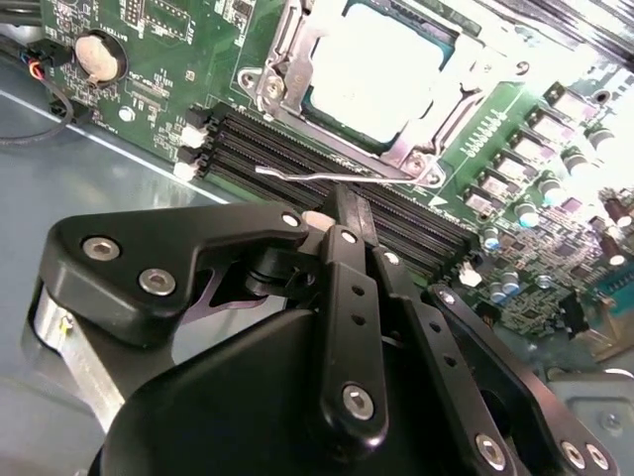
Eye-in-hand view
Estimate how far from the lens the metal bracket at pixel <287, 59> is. Estimated at 15.7 cm.
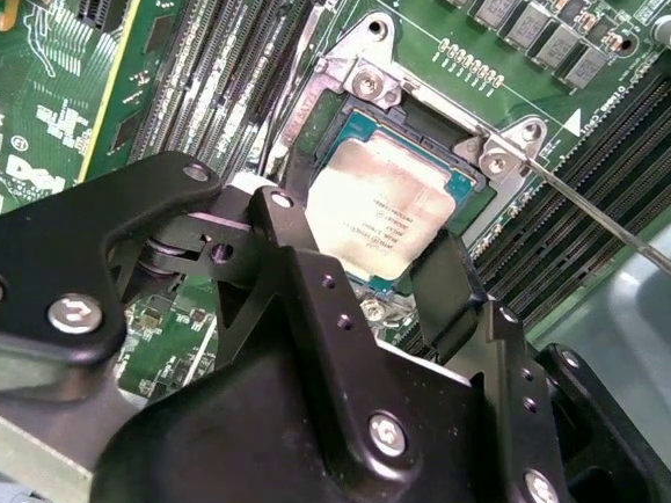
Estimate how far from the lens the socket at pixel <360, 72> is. Estimated at 12.8 cm.
